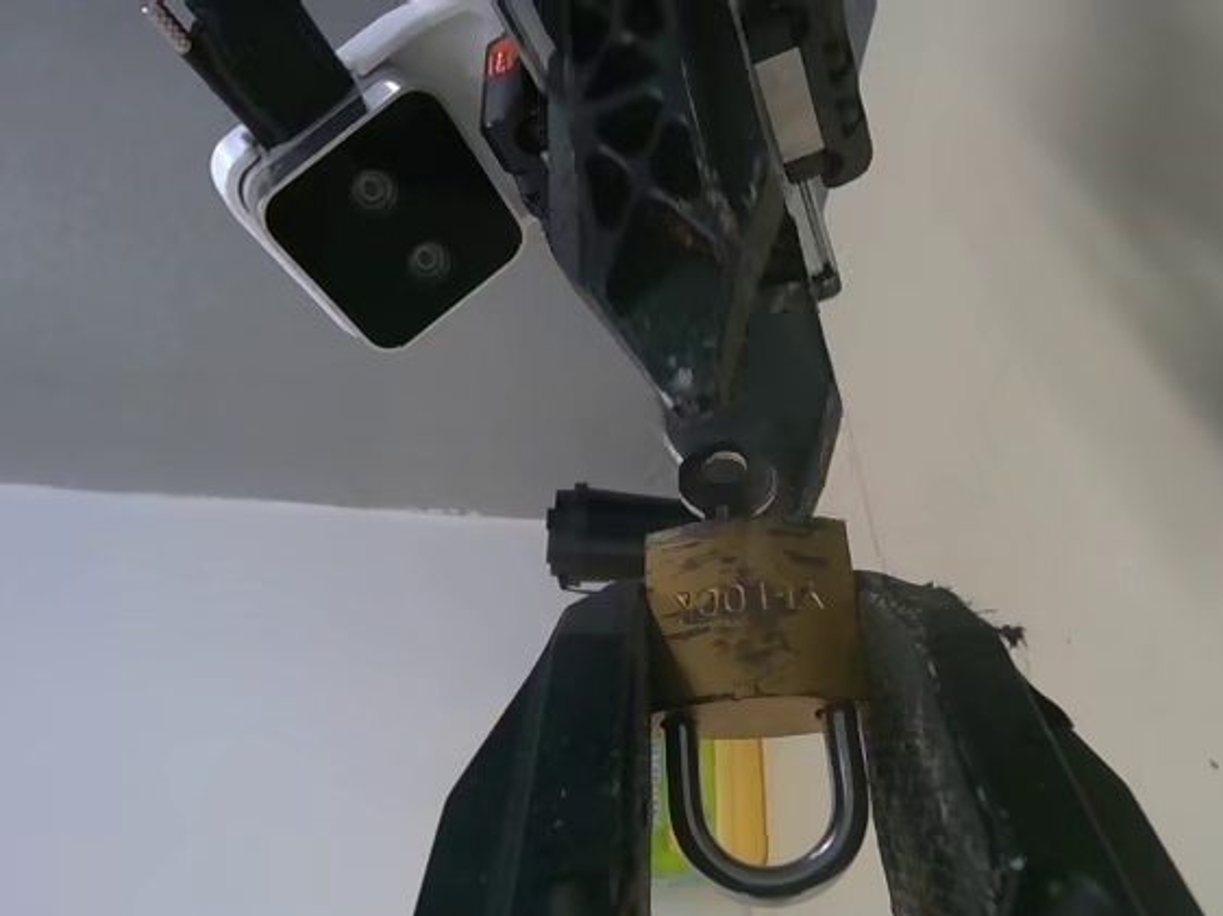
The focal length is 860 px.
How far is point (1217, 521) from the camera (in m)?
0.202
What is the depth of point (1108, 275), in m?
0.254
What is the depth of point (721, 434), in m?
0.102
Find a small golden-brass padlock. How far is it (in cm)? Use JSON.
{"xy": [754, 599], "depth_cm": 9.1}
